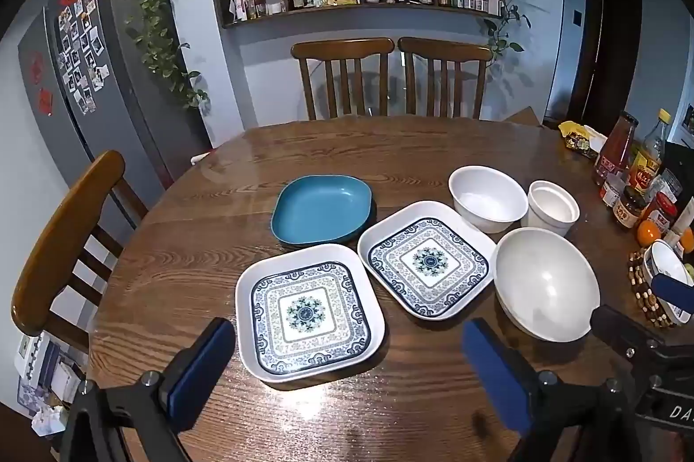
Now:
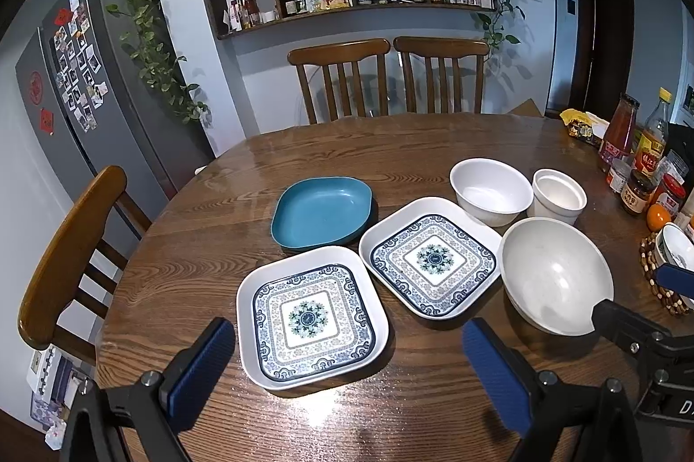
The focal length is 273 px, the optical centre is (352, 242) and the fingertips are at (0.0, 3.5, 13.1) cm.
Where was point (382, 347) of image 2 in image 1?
[377, 345]
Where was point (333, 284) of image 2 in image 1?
[331, 281]
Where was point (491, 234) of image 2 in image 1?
[486, 240]
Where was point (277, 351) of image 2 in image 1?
[274, 344]
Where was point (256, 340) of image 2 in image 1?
[254, 333]
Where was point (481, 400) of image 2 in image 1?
[471, 398]
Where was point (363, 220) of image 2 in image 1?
[362, 219]
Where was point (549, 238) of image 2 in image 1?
[541, 248]
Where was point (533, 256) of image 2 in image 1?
[525, 264]
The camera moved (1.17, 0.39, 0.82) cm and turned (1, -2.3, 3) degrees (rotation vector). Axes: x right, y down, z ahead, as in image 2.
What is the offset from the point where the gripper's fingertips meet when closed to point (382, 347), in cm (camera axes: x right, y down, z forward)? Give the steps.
Same point in image 1: (377, 345)
Lens distortion: small
Corrected for the turn = (377, 345) rotated by (-1, 2.3, -3) degrees = (394, 349)
Shift in x = 394 - 382 = 12 px
Pixels from centre = 394 - 352 = 42 px
Depth = (focal length × move right - pixels from centre × move ahead) / shift = (273 × 1.17 - 42 × 0.82) / 12 = (319.41 - 34.44) / 12 = 284.97 / 12 = 23.7 cm
Right of the camera ≈ 2.8 cm
Down from the camera ≈ 9.8 cm
From the fingertips = (right, down, depth) - fingertips = (2.8, 9.8, 23.7) - (0.0, 3.5, 13.1) = (2.8, 6.3, 10.6) cm
Would closing now pinch that exact spot? no
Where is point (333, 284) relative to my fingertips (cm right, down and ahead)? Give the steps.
Same point in image 1: (331, 281)
Lens distortion: small
Corrected for the turn = (331, 281) rotated by (-1, 2.3, -3) degrees = (344, 287)
Shift in x = 344 - 333 = 11 px
Pixels from centre = 344 - 352 = -8 px
Depth = (focal length × move right - pixels from centre × move ahead) / shift = (273 × 1.17 - (-8) × 0.82) / 11 = (319.41 - (-6.56)) / 11 = 325.97 / 11 = 29.6 cm
Right of the camera ≈ -2.0 cm
Down from the camera ≈ 4.7 cm
From the fingertips = (right, down, depth) - fingertips = (-2.0, 4.7, 29.6) - (0.0, 3.5, 13.1) = (-2.0, 1.2, 16.5) cm
Would closing now pinch that exact spot? no
